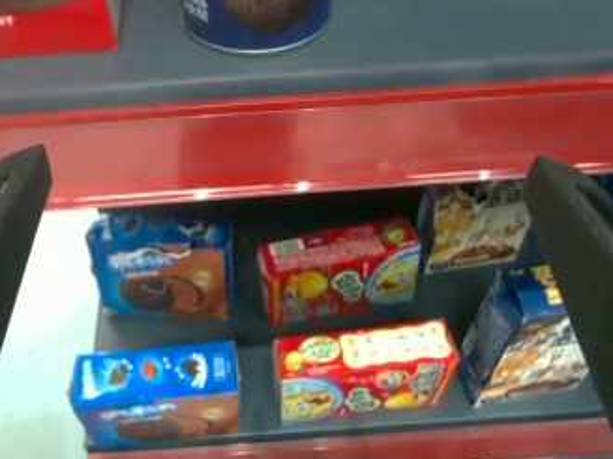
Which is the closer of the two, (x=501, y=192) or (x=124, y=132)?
(x=124, y=132)

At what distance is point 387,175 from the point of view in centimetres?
25.1

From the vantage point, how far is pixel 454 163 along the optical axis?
25.5cm

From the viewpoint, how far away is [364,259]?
55.6 cm

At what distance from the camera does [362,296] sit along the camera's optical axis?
0.590 m

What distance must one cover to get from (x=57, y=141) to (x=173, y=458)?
36.9cm

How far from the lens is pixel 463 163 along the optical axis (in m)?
0.256

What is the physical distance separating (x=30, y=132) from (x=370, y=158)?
132 mm

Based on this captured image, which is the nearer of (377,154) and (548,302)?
(377,154)

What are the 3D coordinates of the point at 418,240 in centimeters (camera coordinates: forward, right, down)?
(56.9, 10.0, 1.0)

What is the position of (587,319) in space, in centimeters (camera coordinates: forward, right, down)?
(11.3, 4.8, 1.6)

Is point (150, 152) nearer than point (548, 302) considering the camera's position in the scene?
Yes

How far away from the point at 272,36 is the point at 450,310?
0.429 metres

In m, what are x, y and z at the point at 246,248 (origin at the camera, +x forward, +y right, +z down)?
(0.615, -0.061, 0.019)

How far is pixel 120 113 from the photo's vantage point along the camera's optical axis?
22.3cm

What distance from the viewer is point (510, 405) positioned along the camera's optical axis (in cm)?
55.3

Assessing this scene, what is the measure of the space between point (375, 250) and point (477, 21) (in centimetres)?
31.4

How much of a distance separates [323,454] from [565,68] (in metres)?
0.393

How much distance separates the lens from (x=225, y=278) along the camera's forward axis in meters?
0.562

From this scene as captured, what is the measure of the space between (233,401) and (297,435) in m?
0.077

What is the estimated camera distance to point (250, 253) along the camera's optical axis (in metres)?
0.617
